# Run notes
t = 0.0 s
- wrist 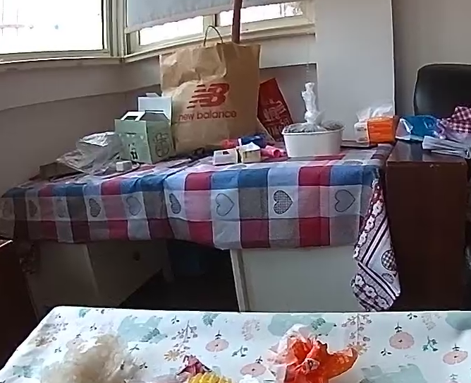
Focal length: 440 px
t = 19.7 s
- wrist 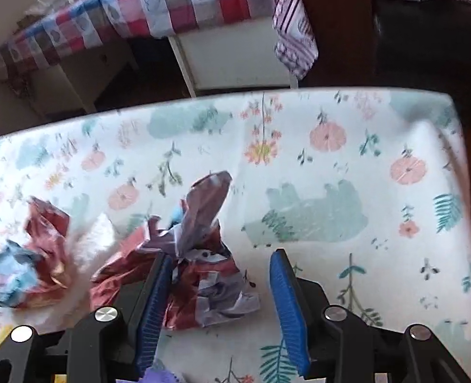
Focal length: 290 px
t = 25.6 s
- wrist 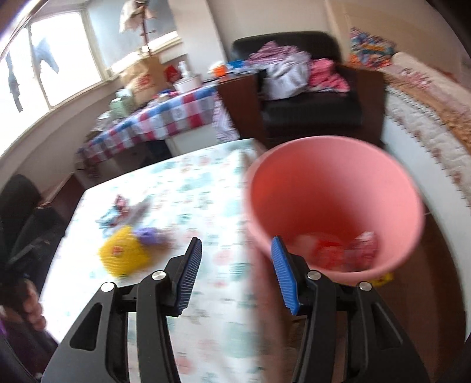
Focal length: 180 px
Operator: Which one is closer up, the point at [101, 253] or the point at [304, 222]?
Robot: Looks like the point at [101, 253].
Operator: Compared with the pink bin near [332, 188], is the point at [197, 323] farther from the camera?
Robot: No
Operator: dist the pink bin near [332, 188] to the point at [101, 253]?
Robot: Around 0.39 metres, point to point.
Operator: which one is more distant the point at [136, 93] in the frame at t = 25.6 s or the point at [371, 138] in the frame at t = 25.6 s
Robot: The point at [136, 93] in the frame at t = 25.6 s is more distant.
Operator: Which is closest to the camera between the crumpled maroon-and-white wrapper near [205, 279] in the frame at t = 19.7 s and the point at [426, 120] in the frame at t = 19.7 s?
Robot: The crumpled maroon-and-white wrapper near [205, 279] in the frame at t = 19.7 s is closer.
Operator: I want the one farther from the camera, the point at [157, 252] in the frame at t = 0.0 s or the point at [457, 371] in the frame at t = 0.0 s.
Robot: The farther one is the point at [157, 252] in the frame at t = 0.0 s.
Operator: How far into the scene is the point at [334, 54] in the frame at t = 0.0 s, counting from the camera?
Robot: Roughly 1.53 metres.
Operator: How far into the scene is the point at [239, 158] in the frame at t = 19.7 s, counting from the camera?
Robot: It's 0.19 metres away.
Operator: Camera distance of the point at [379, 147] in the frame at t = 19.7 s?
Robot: It's 0.17 metres away.
